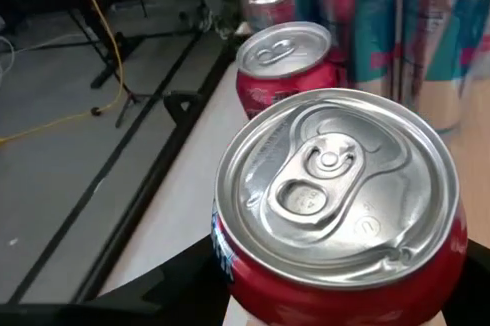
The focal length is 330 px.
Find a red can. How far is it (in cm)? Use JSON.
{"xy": [338, 215], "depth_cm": 7.0}
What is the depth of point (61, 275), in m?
1.50
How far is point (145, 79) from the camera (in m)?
2.47
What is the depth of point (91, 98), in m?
2.46
